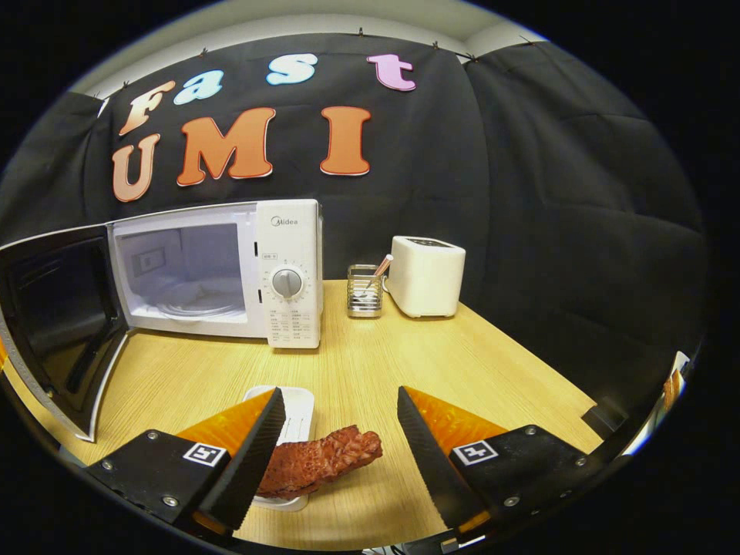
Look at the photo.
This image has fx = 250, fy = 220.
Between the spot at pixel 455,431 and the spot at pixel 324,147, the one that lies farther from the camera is the spot at pixel 324,147.
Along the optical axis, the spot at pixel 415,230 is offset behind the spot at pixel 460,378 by 48.8 cm.
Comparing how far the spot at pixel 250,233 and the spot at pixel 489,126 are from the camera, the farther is the spot at pixel 489,126.
